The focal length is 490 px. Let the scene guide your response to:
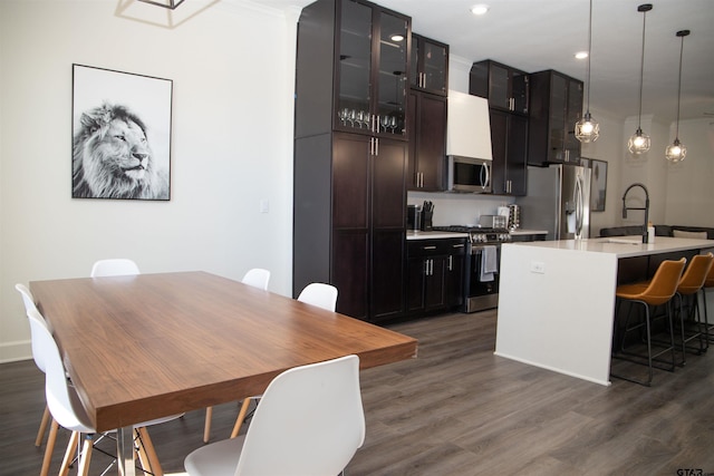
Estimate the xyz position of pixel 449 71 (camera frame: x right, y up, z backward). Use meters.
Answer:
(1.02, 1.85, -5.40)

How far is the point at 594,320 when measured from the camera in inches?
128

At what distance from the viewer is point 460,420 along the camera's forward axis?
2.59 m

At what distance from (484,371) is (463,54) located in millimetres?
3653

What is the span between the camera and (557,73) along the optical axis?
5992mm

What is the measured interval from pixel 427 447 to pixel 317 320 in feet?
3.23

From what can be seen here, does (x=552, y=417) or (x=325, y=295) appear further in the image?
(x=552, y=417)

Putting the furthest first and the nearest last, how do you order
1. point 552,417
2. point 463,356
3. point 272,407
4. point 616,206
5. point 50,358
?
1. point 616,206
2. point 463,356
3. point 552,417
4. point 50,358
5. point 272,407

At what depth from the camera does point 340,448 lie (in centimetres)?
125

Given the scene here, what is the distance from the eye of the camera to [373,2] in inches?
166

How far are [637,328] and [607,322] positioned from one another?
4.04ft

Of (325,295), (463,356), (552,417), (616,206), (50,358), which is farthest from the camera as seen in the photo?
(616,206)

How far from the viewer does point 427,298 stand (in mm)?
4867

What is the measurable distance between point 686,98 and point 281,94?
248 inches

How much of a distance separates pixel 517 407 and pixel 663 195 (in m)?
8.13

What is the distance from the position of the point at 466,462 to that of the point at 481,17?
3.77m

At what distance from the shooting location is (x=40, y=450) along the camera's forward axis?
216 cm

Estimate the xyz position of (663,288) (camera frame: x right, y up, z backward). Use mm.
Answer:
(2037, -334, -3229)

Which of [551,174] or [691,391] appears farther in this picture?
[551,174]

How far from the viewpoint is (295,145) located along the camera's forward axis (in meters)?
4.42

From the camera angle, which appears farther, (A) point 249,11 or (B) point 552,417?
(A) point 249,11

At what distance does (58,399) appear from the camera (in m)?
1.49

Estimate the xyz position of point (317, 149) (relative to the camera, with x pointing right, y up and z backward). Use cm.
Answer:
(-34, 76, -416)
